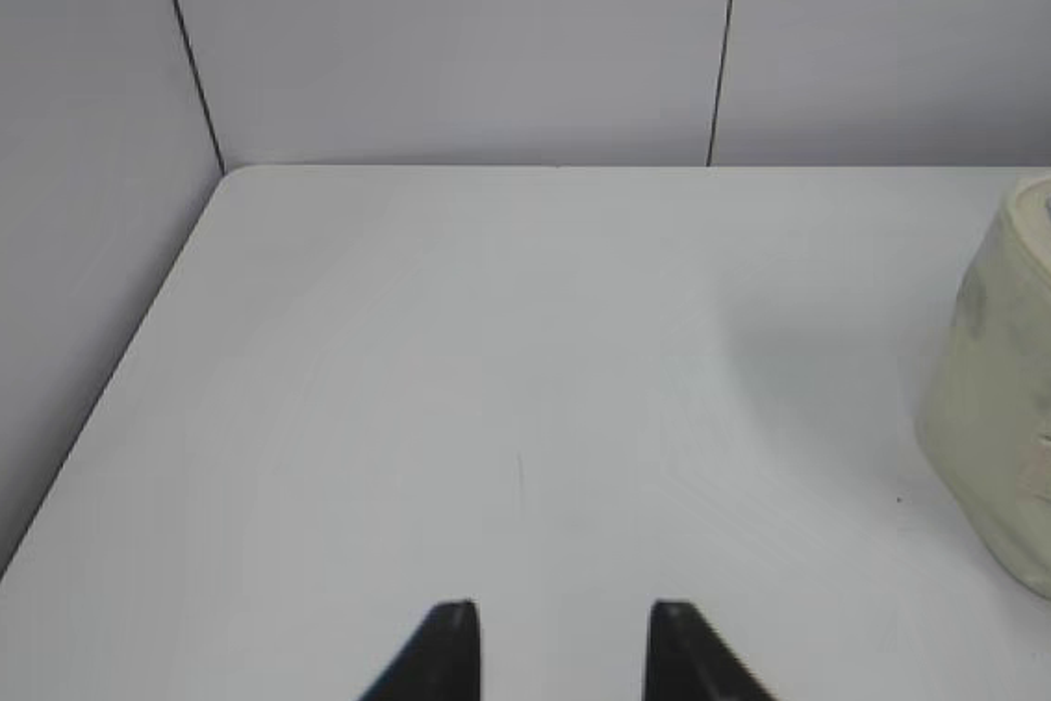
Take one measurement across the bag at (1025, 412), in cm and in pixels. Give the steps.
Physical size ≈ 18.4 cm
Endpoints: (1025, 182), (1025, 585)
Apparent size = 585 − 182 = 403 px
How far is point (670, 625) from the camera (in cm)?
10.8
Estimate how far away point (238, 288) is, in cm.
59.9
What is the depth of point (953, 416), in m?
0.451
